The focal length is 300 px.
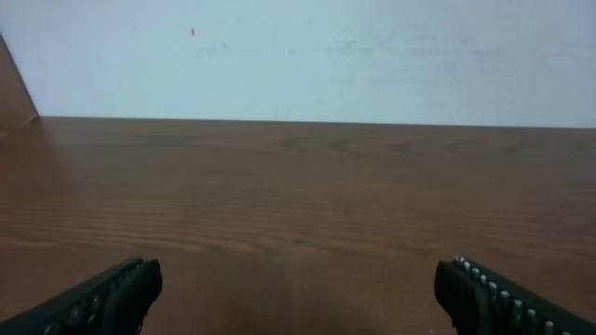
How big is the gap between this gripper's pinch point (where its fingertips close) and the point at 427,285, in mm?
237

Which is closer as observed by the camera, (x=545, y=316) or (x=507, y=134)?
(x=545, y=316)

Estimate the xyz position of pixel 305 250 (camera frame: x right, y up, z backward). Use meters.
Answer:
(0.006, -0.087, -0.320)

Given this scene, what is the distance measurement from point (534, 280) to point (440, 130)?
34.7cm

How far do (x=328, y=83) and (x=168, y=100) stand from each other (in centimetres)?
32.0

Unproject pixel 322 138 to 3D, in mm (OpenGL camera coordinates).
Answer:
(40, 54, -547)

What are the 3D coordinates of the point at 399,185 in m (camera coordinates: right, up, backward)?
(0.140, -0.025, -0.424)

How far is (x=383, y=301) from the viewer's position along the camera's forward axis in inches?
10.64

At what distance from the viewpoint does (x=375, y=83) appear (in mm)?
582

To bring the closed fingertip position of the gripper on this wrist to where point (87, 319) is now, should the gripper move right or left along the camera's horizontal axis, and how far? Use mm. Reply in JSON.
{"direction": "left", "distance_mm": 48}

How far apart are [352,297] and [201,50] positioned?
0.49 metres

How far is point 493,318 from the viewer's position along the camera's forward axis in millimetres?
75

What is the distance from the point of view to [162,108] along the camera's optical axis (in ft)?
2.01

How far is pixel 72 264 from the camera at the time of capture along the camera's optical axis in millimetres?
298

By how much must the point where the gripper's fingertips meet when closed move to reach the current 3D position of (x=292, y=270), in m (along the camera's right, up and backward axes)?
(-0.006, -0.067, -0.203)

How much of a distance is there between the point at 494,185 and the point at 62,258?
53.8cm

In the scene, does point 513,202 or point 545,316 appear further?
point 513,202

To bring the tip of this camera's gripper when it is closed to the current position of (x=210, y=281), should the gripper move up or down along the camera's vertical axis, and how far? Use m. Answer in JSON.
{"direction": "down", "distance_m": 0.073}

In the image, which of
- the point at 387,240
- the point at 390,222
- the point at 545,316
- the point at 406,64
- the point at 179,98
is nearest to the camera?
the point at 545,316

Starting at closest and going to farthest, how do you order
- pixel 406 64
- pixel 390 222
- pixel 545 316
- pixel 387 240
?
pixel 545 316 < pixel 387 240 < pixel 390 222 < pixel 406 64

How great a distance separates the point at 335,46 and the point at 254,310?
18.17 inches

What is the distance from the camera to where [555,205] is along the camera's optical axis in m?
0.39

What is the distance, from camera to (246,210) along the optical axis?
0.37 meters

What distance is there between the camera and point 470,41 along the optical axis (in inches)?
21.29

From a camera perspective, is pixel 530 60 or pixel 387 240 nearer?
pixel 387 240

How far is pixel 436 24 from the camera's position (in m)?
0.53

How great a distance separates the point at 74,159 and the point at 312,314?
1.462 ft
